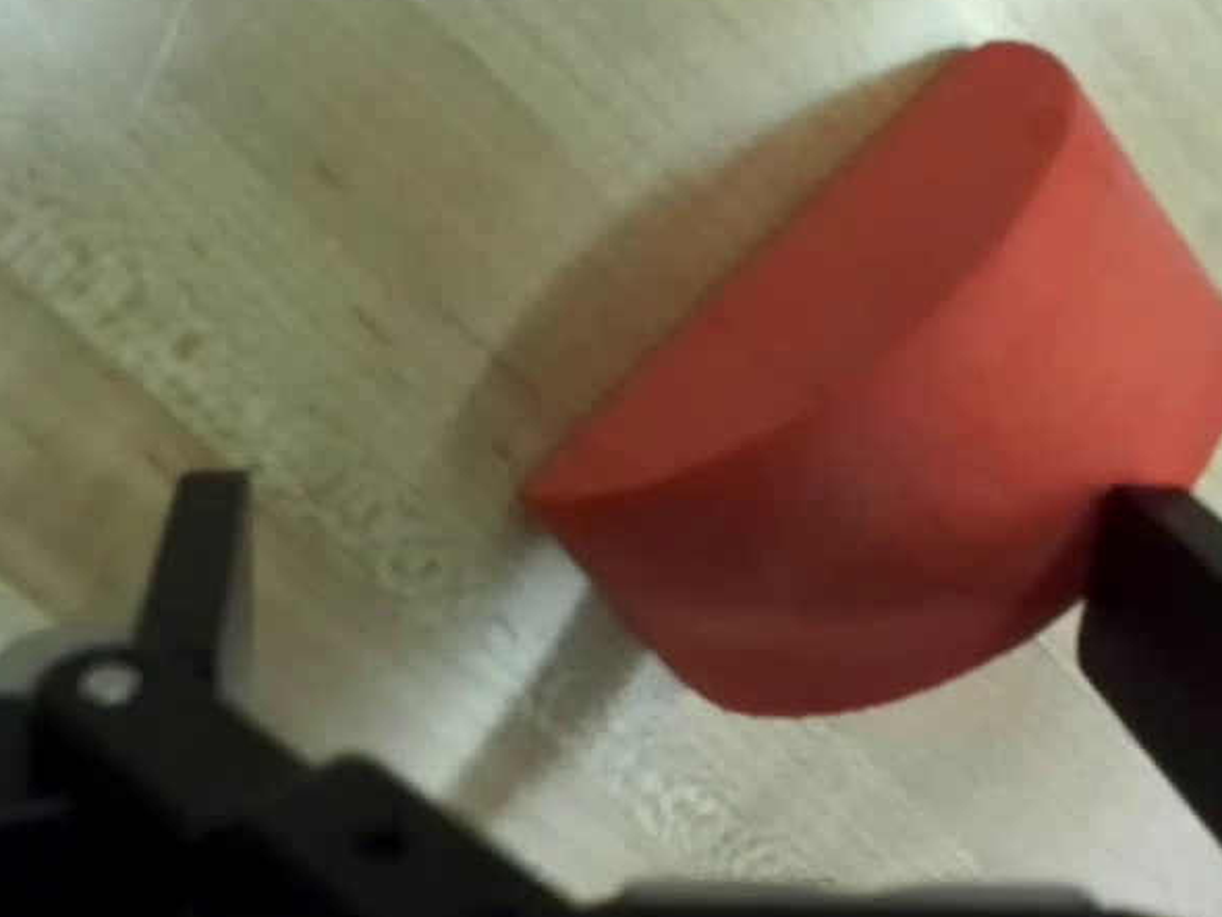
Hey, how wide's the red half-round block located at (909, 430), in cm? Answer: 7.2
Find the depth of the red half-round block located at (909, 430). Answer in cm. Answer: 15.0
